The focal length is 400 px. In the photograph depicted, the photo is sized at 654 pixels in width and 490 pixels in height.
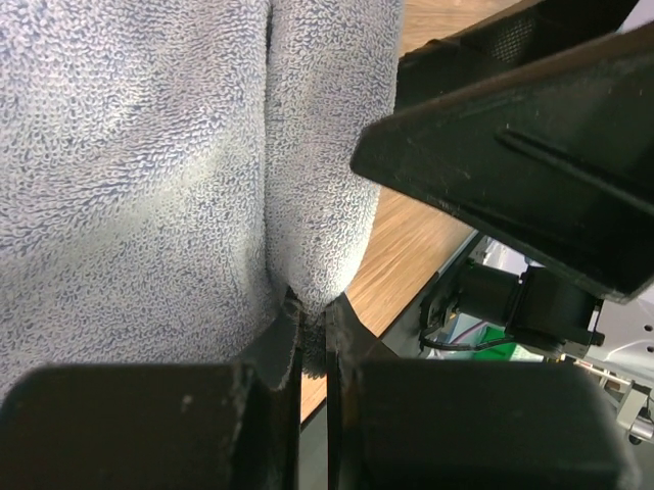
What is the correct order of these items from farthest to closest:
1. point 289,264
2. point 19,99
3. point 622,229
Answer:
1. point 289,264
2. point 622,229
3. point 19,99

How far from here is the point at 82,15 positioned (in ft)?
0.29

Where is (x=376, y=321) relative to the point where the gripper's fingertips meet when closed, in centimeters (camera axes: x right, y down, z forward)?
(4.2, 4.1, 17.2)

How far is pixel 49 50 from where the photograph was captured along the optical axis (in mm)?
86

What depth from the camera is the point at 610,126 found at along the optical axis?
0.09m

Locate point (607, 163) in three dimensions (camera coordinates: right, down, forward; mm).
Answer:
(69, -21, 97)

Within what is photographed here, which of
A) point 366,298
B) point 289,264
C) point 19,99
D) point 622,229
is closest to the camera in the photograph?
point 19,99

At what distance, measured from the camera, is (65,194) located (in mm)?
96

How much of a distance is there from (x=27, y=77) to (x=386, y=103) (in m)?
0.09

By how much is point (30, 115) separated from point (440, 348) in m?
0.44

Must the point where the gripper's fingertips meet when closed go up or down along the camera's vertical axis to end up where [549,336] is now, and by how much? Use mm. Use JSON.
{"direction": "down", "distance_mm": 69}

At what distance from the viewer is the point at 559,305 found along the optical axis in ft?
1.29

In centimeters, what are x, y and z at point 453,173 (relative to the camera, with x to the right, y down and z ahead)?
(3.3, -1.9, 10.5)

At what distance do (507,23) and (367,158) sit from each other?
0.08 m

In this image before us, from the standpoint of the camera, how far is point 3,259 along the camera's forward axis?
8.9cm

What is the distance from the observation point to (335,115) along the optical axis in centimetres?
12.4

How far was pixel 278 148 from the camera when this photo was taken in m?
0.13

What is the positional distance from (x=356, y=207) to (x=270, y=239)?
1.29 inches

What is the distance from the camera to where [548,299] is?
40.0 centimetres

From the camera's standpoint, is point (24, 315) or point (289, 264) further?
point (289, 264)

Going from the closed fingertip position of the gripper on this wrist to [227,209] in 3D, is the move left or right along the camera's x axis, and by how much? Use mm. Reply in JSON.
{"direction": "left", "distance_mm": 29}

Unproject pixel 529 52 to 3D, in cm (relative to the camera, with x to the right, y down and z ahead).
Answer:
(7.2, -7.0, 14.2)

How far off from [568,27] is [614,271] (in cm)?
8.9

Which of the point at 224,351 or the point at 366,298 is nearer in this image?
the point at 224,351

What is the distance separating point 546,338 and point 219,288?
0.37 meters

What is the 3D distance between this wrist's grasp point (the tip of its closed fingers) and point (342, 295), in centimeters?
2.1

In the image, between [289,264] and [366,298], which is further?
[366,298]
